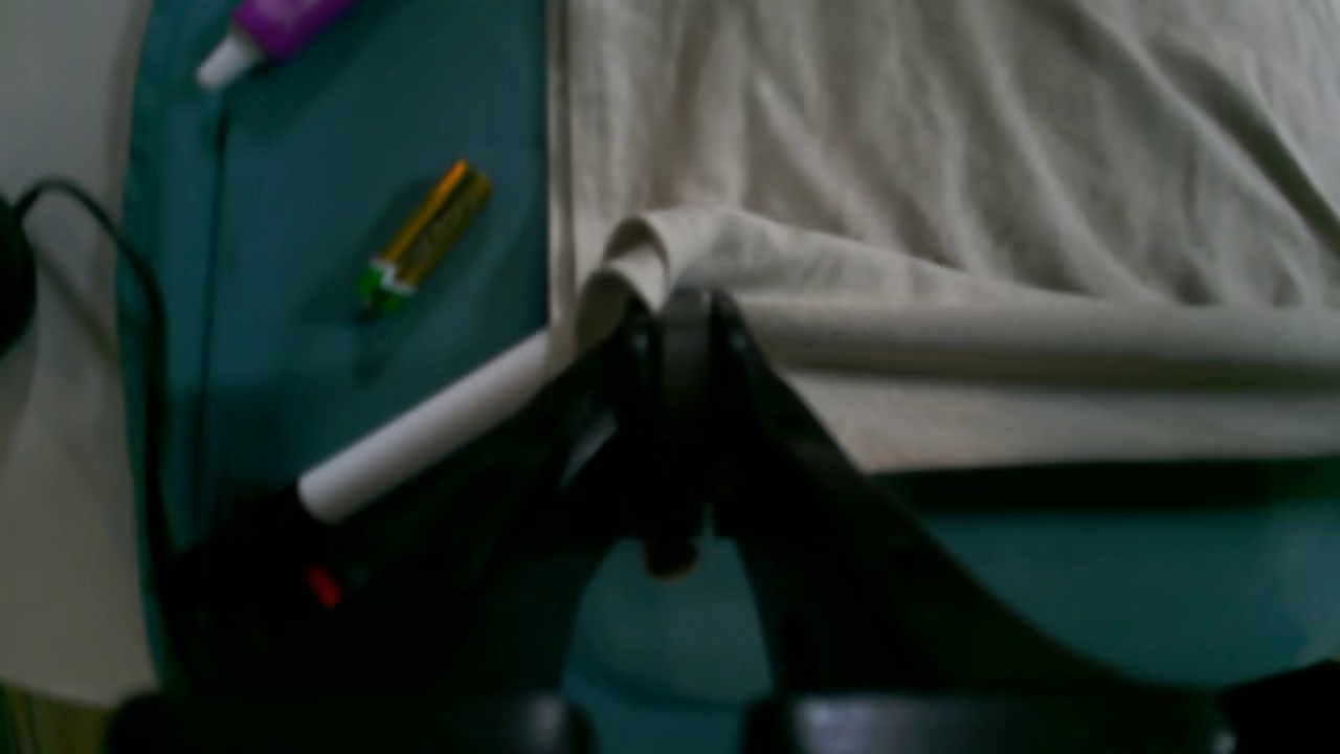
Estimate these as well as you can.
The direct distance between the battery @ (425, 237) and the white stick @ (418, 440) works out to 0.06 meters.
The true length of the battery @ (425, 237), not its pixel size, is 0.05 meters.
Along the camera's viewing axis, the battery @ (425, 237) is 0.17 meters out.
